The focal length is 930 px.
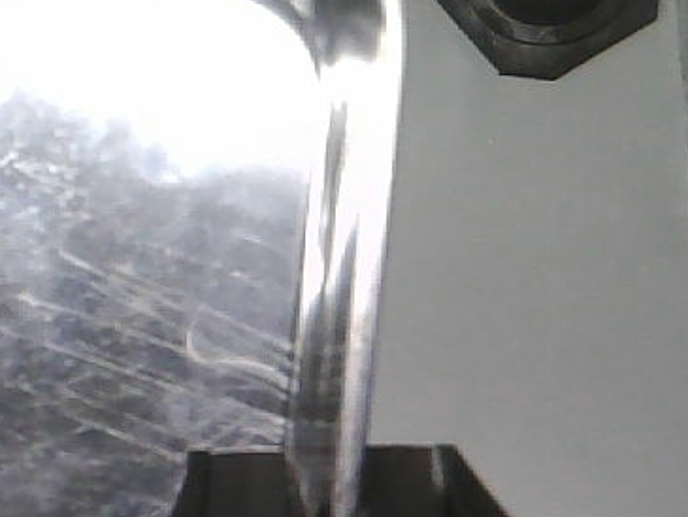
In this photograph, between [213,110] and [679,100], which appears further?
[679,100]

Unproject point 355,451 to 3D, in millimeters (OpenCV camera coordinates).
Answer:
(1, 24, 116)

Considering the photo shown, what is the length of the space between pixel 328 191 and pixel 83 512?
0.071m

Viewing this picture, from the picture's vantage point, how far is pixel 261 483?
0.106m

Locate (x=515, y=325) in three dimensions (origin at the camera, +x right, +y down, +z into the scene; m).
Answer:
(0.205, 0.080, 1.123)

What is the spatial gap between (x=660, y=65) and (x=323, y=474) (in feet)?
5.013

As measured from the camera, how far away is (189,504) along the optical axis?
0.340ft

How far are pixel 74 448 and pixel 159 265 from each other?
29 mm

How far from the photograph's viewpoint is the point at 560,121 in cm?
122.3

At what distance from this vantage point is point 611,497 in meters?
1.030

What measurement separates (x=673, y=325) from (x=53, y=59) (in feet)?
3.567

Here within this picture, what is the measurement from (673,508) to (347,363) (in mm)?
1015

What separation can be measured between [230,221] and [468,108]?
1347 mm

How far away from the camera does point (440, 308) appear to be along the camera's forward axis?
1201mm

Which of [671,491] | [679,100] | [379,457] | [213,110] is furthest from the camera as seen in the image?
[679,100]

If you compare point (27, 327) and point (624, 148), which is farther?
point (624, 148)

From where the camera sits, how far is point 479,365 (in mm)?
1126

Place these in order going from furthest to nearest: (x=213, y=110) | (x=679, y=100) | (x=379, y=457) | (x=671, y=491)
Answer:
(x=679, y=100), (x=671, y=491), (x=213, y=110), (x=379, y=457)

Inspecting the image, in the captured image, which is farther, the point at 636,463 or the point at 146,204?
the point at 636,463

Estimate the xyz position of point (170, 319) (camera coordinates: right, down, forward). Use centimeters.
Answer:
(-2.6, 0.9, 13.8)

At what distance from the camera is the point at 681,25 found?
1.540 m

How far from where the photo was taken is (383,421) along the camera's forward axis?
3.945 feet

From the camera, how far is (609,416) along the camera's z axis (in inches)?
41.59
